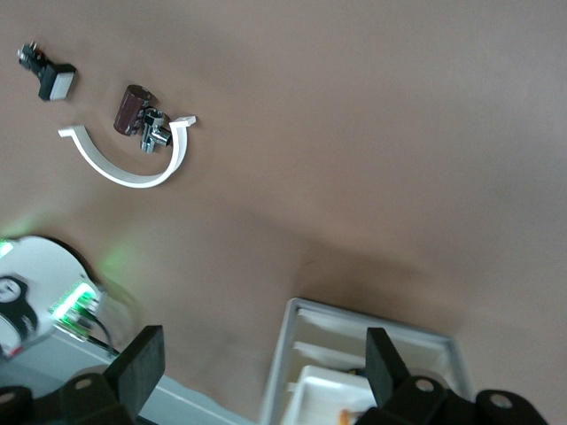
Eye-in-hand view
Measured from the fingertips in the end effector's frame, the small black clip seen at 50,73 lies 27.9 centimeters left, 21.4 centimeters up and 27.2 centimeters forward.
